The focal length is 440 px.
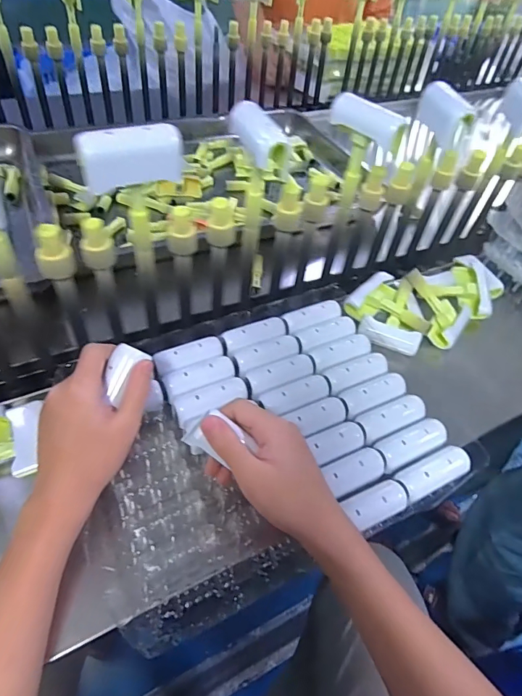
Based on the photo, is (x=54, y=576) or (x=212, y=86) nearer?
(x=54, y=576)

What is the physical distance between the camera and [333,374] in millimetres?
486

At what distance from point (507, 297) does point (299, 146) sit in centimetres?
52.1

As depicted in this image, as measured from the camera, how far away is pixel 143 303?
46.9cm

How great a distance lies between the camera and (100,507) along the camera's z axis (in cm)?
38.5

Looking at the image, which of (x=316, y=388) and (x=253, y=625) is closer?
(x=316, y=388)

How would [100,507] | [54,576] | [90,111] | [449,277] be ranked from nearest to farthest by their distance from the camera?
[54,576], [100,507], [449,277], [90,111]

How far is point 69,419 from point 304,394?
0.225m

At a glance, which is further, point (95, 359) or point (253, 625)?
point (253, 625)

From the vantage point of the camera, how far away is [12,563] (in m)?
0.307

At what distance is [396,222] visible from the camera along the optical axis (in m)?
0.567

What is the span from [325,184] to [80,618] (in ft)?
1.482

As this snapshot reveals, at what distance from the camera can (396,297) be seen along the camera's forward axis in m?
0.577

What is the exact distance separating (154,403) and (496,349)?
57.0 centimetres

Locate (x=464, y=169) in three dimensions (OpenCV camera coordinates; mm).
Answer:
(255, -224, 549)

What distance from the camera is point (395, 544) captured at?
1.255m

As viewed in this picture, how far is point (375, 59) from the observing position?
1069 mm

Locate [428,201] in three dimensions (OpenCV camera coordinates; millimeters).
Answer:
(216, -190, 567)

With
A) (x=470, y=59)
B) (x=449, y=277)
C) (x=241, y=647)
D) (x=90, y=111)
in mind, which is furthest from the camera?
(x=470, y=59)

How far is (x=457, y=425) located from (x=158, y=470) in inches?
22.86

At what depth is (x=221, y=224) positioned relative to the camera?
1.400 feet

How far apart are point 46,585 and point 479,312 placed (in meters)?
0.580

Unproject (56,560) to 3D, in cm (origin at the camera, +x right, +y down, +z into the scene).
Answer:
(-14.8, 15.5, 31.8)
